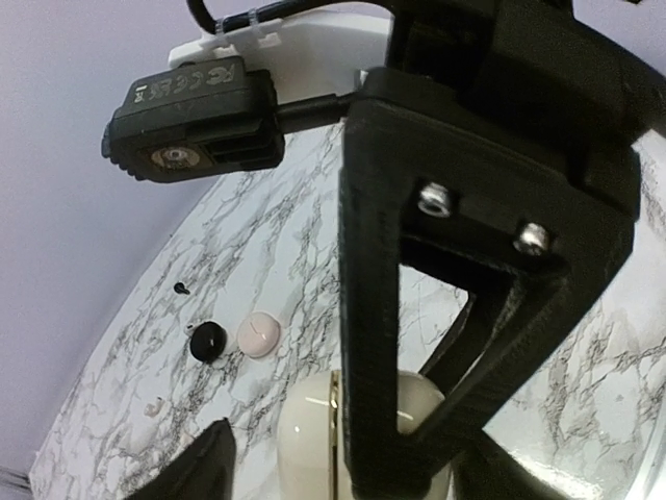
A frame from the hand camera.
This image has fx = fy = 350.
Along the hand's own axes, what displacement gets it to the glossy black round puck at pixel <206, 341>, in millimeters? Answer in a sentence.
The fingertips will meet the glossy black round puck at pixel <206, 341> after a gripper-frame move of 155 mm to the left, 158 mm down and 240 mm forward.
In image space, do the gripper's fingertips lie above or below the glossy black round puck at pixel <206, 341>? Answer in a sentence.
In the image, the gripper's fingertips are below the glossy black round puck at pixel <206, 341>.
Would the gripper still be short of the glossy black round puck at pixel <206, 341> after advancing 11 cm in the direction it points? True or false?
true
